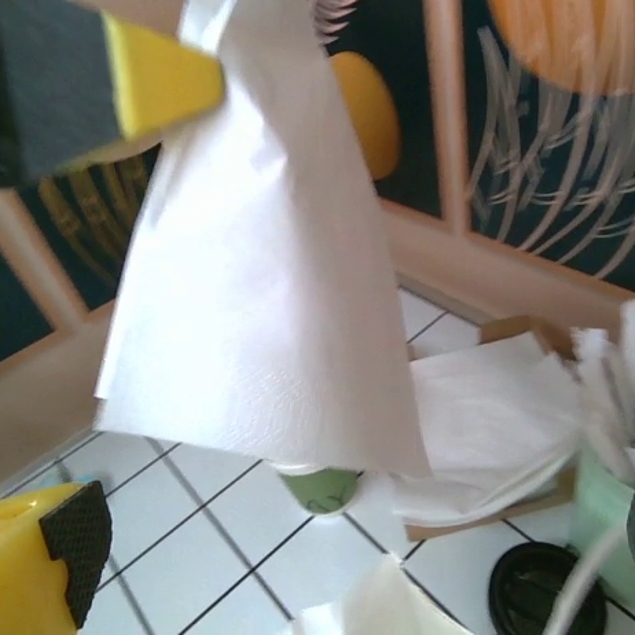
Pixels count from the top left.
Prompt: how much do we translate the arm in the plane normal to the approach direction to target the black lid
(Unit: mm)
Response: Right 142 millimeters; down 329 millimeters.

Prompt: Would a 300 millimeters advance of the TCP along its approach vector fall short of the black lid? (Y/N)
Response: N.

